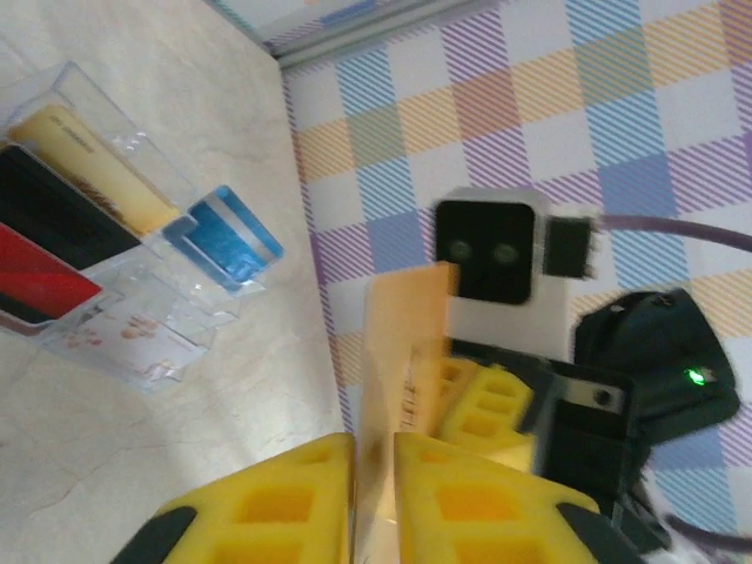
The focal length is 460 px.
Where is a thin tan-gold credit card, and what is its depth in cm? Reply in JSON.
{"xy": [55, 134], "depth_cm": 23.2}
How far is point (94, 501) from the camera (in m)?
0.308
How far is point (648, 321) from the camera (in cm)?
22.7
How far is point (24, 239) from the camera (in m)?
0.241
